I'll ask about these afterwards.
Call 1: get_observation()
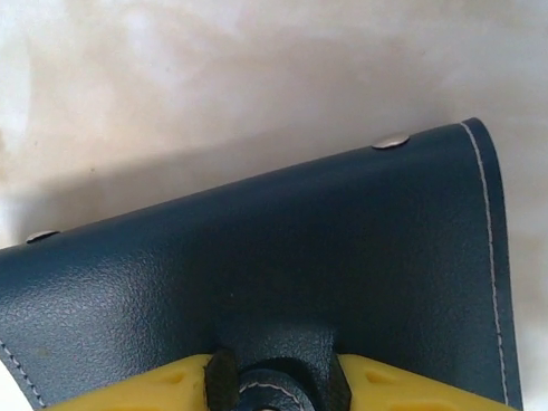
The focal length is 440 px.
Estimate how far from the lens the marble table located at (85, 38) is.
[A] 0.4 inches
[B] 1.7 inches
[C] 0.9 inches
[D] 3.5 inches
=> [D]
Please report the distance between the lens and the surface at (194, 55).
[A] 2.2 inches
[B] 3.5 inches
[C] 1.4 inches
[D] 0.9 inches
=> [B]
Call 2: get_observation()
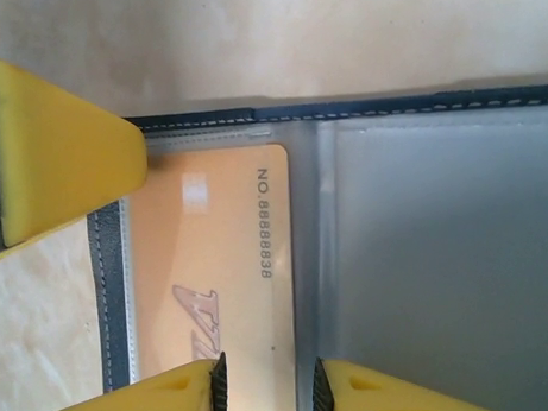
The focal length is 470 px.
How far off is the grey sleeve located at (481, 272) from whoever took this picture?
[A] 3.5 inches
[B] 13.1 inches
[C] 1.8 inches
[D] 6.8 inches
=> [A]
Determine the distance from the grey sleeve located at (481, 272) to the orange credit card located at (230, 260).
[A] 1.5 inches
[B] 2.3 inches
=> [B]
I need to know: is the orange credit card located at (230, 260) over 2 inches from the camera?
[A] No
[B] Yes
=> [B]
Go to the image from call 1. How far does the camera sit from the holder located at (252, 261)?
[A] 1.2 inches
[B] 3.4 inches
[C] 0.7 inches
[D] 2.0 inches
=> [B]
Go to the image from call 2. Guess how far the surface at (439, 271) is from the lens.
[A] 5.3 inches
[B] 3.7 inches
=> [B]
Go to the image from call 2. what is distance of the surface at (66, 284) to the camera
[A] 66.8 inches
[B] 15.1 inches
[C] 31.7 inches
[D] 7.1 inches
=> [D]
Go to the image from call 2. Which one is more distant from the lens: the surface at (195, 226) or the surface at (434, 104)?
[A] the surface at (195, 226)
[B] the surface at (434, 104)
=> [A]
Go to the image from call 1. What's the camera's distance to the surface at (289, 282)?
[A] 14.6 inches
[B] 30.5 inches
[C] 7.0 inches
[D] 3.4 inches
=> [D]
